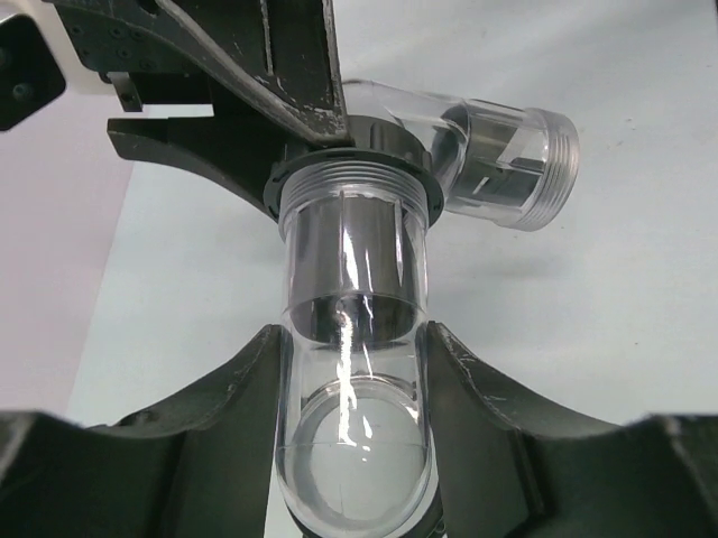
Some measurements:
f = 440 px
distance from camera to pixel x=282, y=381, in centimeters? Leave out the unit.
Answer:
12.5
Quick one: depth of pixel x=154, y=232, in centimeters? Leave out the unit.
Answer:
56.6
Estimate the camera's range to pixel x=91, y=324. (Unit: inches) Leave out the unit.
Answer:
22.4
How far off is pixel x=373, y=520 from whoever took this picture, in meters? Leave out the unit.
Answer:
0.105
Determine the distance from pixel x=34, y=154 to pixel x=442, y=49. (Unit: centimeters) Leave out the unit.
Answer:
52.8
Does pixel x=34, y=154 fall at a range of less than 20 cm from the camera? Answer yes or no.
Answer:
No
